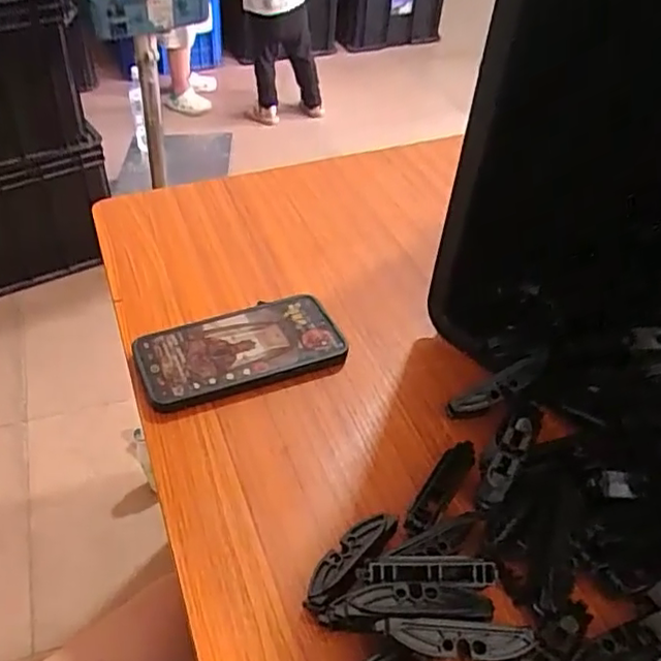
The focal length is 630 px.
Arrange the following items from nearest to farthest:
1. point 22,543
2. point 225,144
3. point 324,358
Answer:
point 324,358, point 22,543, point 225,144

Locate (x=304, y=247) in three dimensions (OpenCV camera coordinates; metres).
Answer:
(-0.028, -0.078, 0.633)

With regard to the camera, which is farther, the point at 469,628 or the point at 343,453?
the point at 343,453

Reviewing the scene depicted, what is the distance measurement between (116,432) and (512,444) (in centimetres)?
98.8

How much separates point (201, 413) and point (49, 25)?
1252 mm

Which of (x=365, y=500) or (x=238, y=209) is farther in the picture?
(x=238, y=209)

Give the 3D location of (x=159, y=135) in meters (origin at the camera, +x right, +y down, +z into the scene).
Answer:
(-0.424, -0.470, 1.585)

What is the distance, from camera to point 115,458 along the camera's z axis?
3.879 ft

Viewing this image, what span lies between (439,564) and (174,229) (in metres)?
0.43

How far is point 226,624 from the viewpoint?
0.34m

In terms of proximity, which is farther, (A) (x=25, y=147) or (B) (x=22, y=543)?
(A) (x=25, y=147)

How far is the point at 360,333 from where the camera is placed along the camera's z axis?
53.5cm

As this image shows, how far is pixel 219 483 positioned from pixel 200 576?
69 millimetres

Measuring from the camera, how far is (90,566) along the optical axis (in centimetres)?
101.6

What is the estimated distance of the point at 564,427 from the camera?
17.38 inches

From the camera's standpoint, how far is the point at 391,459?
0.43 m

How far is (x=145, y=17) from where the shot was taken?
4.121 feet

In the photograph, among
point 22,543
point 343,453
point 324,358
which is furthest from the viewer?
point 22,543

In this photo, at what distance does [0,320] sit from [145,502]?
2.179 ft

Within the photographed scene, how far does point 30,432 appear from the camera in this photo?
1.21 meters

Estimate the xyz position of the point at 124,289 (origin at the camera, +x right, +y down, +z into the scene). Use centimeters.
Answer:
(-18.8, -3.6, 56.6)

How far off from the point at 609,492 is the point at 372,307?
0.25m

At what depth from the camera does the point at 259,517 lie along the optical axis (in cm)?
39.5
